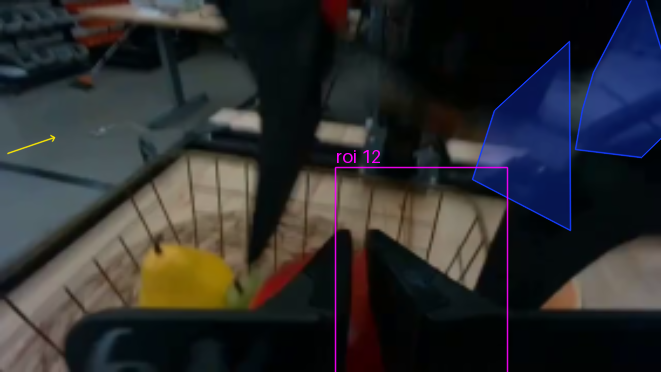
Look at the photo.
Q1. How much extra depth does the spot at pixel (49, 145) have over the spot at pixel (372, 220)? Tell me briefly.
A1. 1.899 meters more distance.

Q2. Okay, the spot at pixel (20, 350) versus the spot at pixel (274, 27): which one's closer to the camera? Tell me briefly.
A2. The spot at pixel (274, 27) is nearer.

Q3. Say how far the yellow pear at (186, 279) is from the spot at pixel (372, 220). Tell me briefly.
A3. That's roughly 0.260 meters.

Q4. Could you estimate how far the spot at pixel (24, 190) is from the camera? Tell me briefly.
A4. Estimated at 1.905 meters.

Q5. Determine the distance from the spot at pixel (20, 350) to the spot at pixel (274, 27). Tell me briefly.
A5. Around 0.353 meters, point to point.

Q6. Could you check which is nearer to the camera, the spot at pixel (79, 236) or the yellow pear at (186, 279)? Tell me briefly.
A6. The yellow pear at (186, 279), it seems.

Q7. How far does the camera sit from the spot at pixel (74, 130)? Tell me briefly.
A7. Roughly 2.548 meters from the viewpoint.

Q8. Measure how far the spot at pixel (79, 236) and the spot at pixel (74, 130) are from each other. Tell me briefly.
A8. About 2.779 meters, straight-line.

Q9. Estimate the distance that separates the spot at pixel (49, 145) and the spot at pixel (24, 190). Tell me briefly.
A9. Around 0.603 meters.

